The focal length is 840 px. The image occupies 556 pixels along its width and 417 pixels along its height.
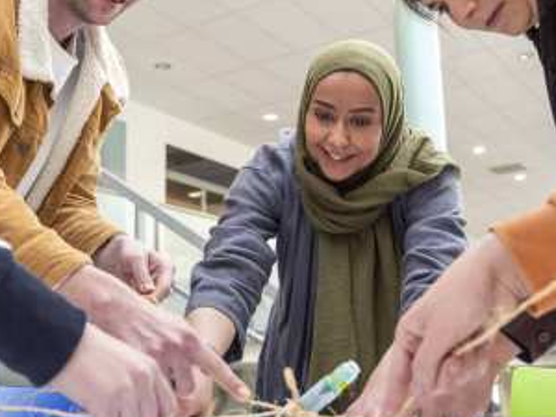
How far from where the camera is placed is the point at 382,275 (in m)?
1.64

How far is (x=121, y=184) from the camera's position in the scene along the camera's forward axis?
460cm

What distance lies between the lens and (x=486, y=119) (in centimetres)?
750

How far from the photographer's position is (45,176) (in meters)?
1.36

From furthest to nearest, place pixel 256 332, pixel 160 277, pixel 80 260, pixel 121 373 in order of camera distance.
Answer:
1. pixel 256 332
2. pixel 160 277
3. pixel 80 260
4. pixel 121 373

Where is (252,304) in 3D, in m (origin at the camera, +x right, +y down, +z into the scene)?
(-0.05, 0.18, 1.55)

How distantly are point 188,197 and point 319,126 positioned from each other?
7.09 meters

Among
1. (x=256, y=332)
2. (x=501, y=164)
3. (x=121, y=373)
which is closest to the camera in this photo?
(x=121, y=373)

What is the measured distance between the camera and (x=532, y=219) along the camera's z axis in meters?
0.63

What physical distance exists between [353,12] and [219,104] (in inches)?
75.1

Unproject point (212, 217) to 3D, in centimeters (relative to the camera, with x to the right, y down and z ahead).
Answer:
(-59, 8, 765)

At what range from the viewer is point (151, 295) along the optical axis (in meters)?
1.31

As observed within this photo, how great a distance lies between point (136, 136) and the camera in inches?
275

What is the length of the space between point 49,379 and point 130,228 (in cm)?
433

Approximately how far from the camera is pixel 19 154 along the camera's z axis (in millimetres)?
1257

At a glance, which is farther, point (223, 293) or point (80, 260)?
point (223, 293)

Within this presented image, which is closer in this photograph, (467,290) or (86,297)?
(467,290)

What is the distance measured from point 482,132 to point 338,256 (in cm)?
654

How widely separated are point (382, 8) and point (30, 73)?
4353 mm

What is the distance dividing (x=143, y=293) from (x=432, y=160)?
662 mm

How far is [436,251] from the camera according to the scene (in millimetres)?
1482

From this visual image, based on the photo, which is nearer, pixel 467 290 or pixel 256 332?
pixel 467 290

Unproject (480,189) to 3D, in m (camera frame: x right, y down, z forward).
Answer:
(2.46, -0.22, 10.18)
